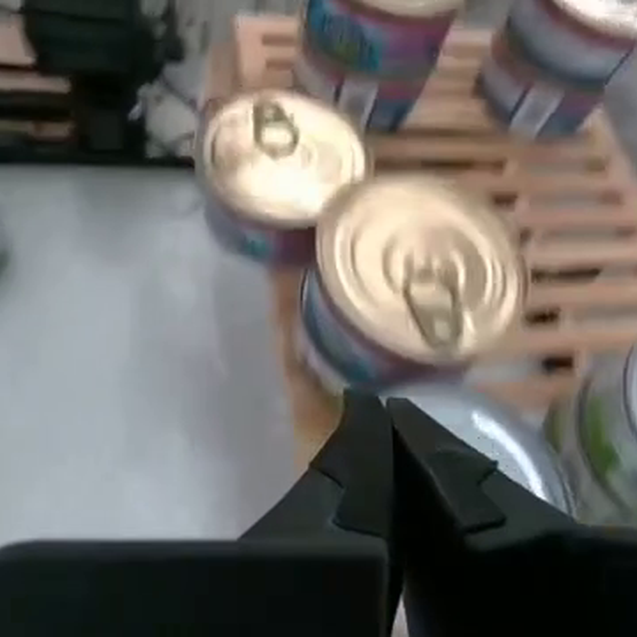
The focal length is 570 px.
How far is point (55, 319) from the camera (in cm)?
42.7
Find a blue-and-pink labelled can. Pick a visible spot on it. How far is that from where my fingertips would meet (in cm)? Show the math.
Where the fingertips would meet: pixel (386, 418), depth ≈ 10.9 cm
Blue-and-pink labelled can: pixel (379, 36), depth ≈ 28.8 cm
Forward = object depth − fingertip depth = 28.8 − 10.9 = 17.9 cm
Right of the fingertips ≈ 1.4 cm
Down from the fingertips ≈ -16.2 cm
Total distance = √(forward² + right² + down²) = √(17.9² + 1.4² + (-16.2)²) = 24.2 cm
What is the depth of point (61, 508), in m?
0.37
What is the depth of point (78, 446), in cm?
38.9
